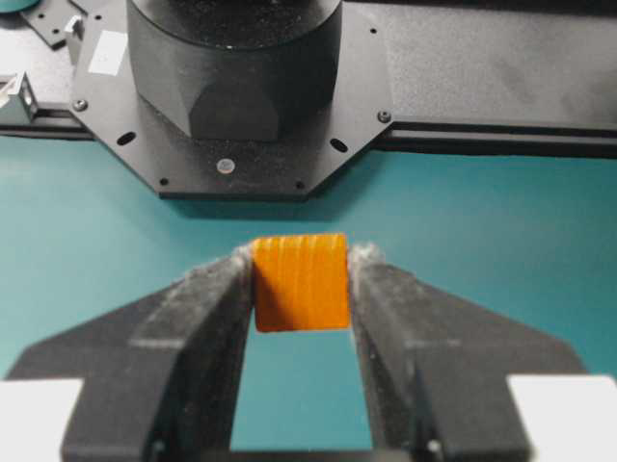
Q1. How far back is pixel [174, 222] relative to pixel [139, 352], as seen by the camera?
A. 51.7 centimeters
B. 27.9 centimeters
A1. B. 27.9 centimeters

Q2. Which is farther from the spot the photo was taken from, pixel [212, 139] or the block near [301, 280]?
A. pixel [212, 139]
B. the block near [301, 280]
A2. A. pixel [212, 139]

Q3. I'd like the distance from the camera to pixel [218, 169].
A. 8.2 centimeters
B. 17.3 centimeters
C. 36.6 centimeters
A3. C. 36.6 centimeters

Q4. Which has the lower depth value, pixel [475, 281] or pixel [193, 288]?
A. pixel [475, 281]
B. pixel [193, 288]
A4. B. pixel [193, 288]

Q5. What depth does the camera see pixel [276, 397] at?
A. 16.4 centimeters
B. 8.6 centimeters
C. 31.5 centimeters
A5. C. 31.5 centimeters

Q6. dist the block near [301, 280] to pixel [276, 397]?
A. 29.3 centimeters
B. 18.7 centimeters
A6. B. 18.7 centimeters

